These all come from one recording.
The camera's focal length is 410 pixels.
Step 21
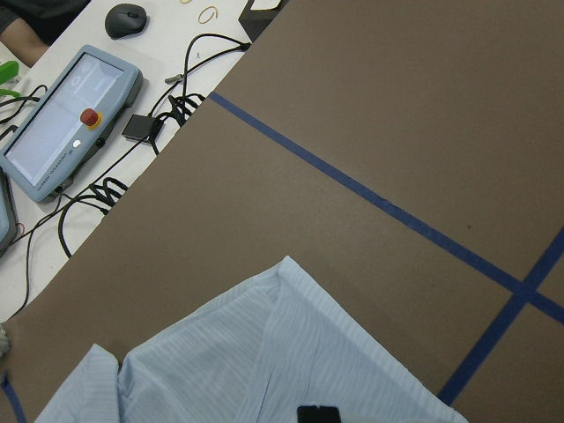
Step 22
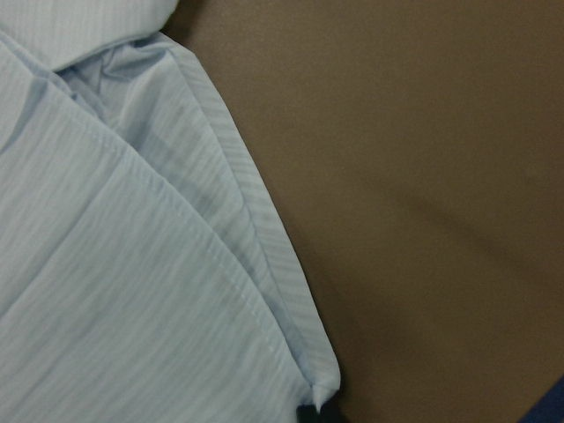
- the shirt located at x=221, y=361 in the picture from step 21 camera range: 14.1 inches
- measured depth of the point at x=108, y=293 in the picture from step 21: 17.6 inches
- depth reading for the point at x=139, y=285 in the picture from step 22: 6.5 inches
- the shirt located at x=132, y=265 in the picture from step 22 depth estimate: 6.6 inches
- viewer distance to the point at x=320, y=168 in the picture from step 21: 15.8 inches
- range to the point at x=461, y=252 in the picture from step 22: 5.9 inches
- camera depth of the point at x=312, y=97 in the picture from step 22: 6.5 inches
